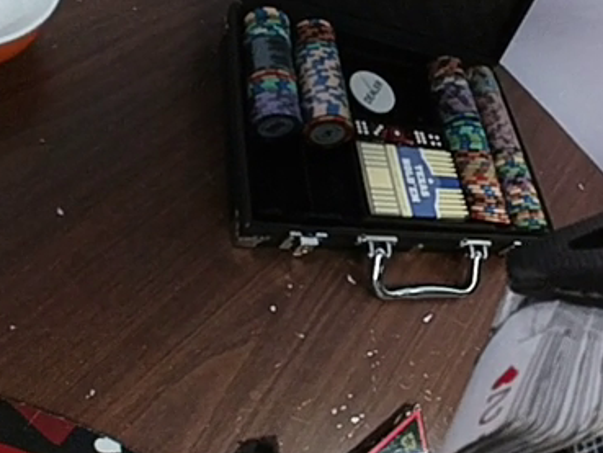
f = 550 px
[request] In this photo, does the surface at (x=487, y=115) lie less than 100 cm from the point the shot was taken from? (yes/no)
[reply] yes
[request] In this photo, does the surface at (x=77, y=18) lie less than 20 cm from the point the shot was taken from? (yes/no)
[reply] no
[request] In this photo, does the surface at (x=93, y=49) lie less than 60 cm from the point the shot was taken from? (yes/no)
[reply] yes
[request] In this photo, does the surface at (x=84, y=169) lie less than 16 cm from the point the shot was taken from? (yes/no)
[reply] no
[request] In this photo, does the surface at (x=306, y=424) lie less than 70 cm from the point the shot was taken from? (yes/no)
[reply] yes
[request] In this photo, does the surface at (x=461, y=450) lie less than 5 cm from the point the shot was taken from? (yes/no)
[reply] no
